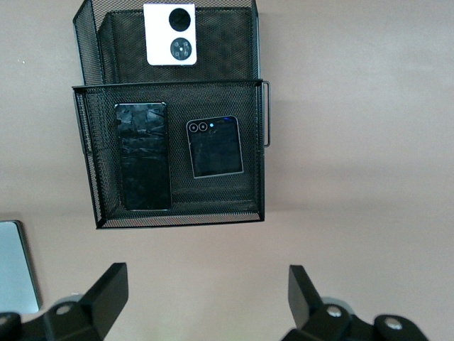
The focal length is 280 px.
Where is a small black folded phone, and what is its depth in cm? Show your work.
Location: (213, 146)
Edge pixels: (211, 118), (218, 174)
Apparent span = √((218 - 211)² + (174 - 118)²) = 56 px
Real span ≈ 7.9 cm
Distance = focal length · real span / apparent span = 280 · 7.9 / 56 = 39.5 cm
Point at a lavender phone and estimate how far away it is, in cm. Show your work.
Location: (170, 33)
Edge pixels: (145, 34), (196, 34)
Apparent span = 196 - 145 = 51 px
Real span ≈ 7.4 cm
Distance = focal length · real span / apparent span = 280 · 7.4 / 51 = 40.6 cm
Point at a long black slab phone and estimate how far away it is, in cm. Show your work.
Location: (145, 156)
Edge pixels: (140, 103), (145, 210)
Apparent span = √((145 - 140)² + (210 - 103)²) = 107 px
Real span ≈ 15.4 cm
Distance = focal length · real span / apparent span = 280 · 15.4 / 107 = 40.3 cm
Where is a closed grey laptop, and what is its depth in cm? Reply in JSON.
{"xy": [15, 266], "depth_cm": 56.3}
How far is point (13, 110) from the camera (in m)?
0.499
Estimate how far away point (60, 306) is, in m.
0.110
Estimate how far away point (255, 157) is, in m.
0.413
